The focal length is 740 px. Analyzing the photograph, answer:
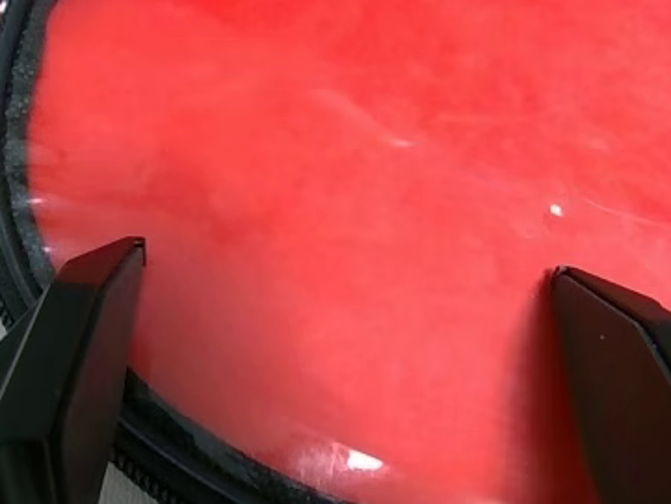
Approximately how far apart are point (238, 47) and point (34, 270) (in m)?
0.058

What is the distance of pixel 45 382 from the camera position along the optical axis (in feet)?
0.272

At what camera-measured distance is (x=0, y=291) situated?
0.407ft

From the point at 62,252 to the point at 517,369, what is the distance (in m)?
0.081

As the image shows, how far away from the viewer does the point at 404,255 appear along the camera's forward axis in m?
0.132

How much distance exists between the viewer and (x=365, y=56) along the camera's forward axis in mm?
148

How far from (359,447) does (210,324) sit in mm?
32

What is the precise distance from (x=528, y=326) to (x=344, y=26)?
0.228ft

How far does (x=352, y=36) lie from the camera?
0.149 m

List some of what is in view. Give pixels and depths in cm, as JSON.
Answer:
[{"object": "paddle", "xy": [380, 129], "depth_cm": 14.2}]

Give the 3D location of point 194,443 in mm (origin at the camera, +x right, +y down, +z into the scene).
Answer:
(-22, 30, 116)

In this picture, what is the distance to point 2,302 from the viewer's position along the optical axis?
124 millimetres

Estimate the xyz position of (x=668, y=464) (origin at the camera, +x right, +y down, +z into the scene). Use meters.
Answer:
(0.041, 0.026, 0.093)

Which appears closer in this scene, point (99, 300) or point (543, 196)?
point (99, 300)

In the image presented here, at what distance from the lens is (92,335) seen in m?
0.092

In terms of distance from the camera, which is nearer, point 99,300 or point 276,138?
point 99,300

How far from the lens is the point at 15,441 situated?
0.246 ft
